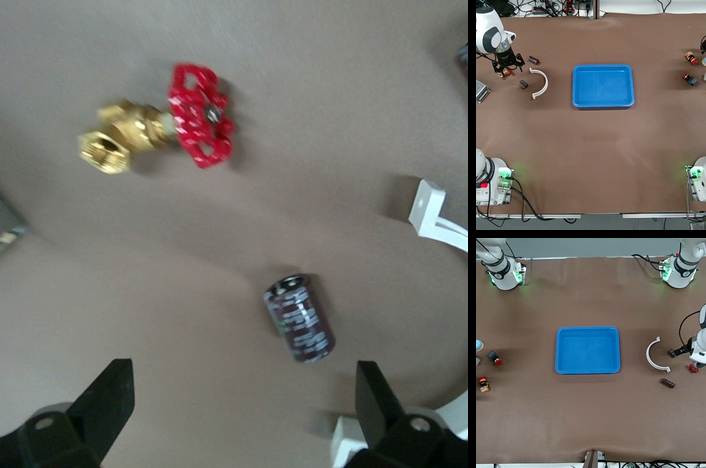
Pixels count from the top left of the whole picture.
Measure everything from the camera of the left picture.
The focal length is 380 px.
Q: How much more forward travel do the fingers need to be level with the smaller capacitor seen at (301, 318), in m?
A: 0.059
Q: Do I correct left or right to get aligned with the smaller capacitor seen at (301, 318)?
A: right
